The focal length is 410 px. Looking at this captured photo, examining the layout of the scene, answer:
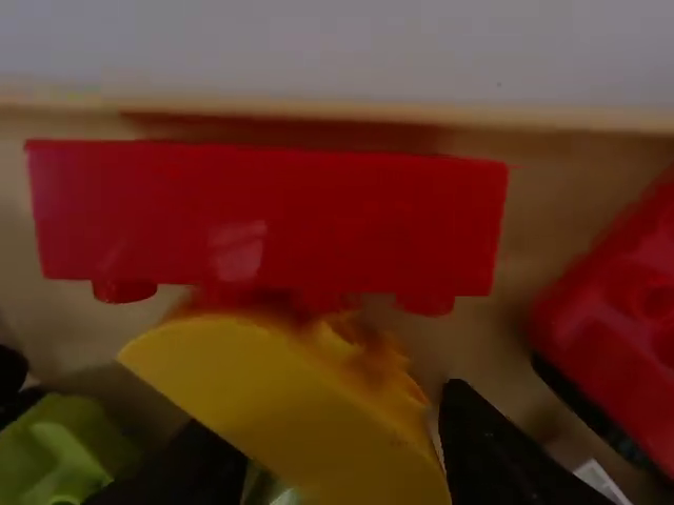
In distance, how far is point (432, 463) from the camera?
6.9 centimetres

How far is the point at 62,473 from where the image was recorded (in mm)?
90

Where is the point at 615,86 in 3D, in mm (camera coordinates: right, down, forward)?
(56, -35, 84)

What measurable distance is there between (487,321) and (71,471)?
0.324ft

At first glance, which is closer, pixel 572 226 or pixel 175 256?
pixel 175 256

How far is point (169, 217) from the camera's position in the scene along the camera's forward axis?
6.0cm

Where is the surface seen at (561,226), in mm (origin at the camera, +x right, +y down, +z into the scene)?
(47, -6, 89)

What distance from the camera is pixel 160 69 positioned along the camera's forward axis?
8.2 cm

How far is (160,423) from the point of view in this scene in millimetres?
101

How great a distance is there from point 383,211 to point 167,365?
4.1 centimetres

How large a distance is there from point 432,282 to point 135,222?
46mm

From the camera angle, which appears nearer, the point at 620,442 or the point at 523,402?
the point at 620,442

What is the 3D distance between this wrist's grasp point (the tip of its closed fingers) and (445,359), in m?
0.025

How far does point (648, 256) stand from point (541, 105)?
3.6cm

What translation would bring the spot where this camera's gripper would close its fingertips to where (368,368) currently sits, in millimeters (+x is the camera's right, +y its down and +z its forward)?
(3, -14, -21)

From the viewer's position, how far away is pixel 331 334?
69 mm

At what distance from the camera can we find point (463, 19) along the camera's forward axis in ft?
0.265

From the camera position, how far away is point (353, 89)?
0.274 ft

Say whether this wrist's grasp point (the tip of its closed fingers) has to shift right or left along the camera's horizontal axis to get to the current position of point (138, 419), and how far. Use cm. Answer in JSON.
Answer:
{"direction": "left", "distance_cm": 5.2}

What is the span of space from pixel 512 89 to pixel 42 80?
0.095 metres

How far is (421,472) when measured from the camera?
0.228 feet

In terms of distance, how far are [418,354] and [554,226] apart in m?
0.041

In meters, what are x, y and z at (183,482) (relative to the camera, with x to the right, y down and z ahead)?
(-0.023, 0.032, 0.057)
